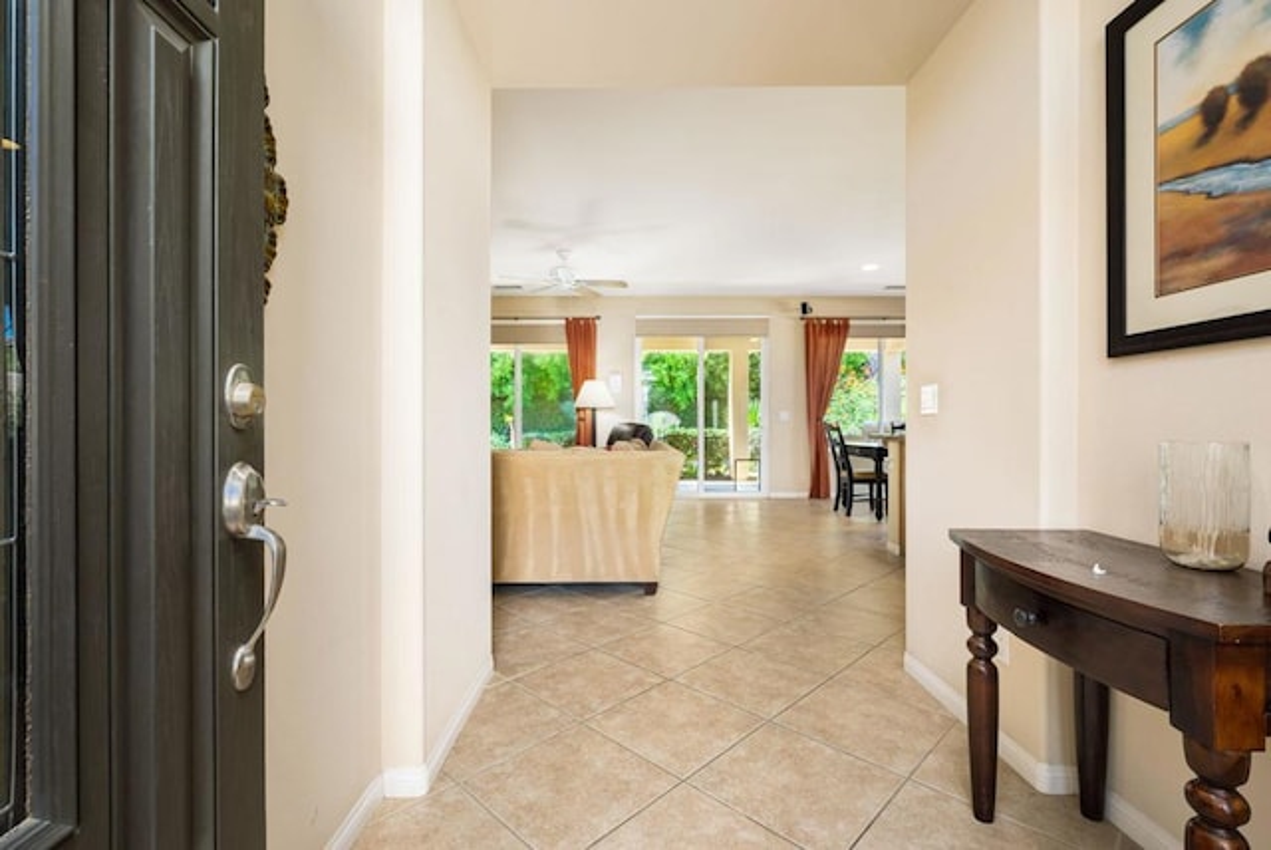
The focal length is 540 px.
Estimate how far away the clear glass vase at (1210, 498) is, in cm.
102.9
